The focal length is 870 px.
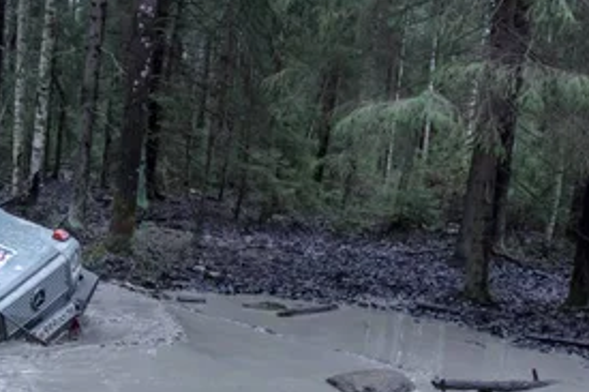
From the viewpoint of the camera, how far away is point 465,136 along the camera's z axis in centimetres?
1147

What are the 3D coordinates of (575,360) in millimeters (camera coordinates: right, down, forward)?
(3380, 2034, 11191)

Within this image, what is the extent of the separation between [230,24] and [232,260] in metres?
4.51

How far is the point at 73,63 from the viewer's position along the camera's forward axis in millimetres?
26474

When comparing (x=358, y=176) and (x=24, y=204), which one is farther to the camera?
(x=358, y=176)

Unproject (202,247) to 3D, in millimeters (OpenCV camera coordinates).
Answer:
(-1866, 1043, 17600)

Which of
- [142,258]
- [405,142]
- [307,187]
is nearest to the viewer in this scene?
[405,142]

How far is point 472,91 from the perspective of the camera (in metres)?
11.7

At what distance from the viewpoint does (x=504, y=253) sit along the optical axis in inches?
912

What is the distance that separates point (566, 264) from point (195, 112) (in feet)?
34.6

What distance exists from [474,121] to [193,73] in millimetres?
12545

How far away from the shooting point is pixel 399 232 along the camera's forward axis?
25694 millimetres

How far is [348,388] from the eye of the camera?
800 centimetres

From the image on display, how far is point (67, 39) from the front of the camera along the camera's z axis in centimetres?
2736

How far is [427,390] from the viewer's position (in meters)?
8.45

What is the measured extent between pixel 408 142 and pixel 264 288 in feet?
11.8

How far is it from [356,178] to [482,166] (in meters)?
13.3

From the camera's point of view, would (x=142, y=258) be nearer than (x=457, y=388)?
No

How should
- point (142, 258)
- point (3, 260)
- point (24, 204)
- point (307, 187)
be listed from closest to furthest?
point (3, 260), point (142, 258), point (24, 204), point (307, 187)

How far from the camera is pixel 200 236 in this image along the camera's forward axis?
1717cm

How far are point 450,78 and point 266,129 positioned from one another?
1082 cm

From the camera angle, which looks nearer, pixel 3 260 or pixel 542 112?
pixel 3 260

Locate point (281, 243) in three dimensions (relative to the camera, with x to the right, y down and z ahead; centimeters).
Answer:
(-32, 113, 2100)
